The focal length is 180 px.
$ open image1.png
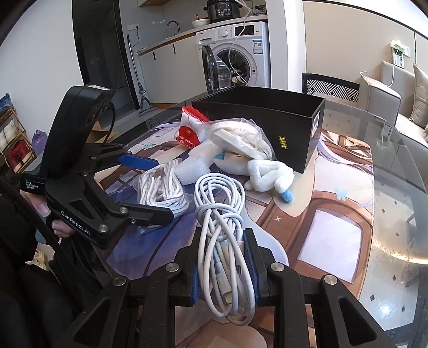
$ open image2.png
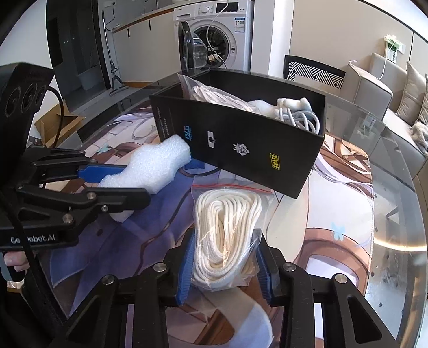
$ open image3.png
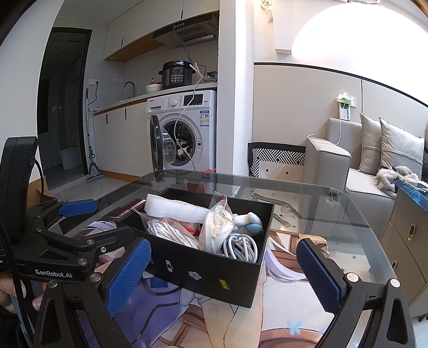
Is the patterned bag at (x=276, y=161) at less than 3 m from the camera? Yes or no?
yes
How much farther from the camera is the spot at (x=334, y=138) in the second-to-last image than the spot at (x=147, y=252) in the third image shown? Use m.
0.135 m
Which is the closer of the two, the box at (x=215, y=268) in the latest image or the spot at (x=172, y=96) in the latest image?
the box at (x=215, y=268) in the latest image
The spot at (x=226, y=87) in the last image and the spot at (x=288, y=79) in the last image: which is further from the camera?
the spot at (x=288, y=79) in the last image
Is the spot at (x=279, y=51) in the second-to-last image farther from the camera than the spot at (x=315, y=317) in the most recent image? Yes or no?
yes
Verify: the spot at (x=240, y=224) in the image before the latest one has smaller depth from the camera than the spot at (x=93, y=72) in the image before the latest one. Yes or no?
yes
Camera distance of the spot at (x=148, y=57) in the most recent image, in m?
around 1.851 m
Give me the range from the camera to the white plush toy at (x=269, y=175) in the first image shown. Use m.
around 0.171 m
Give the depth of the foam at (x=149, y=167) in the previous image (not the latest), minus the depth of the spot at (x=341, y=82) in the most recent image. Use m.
-0.969 m
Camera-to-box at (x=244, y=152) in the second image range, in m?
around 0.158 m
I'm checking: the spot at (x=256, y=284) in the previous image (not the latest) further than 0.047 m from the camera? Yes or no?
yes
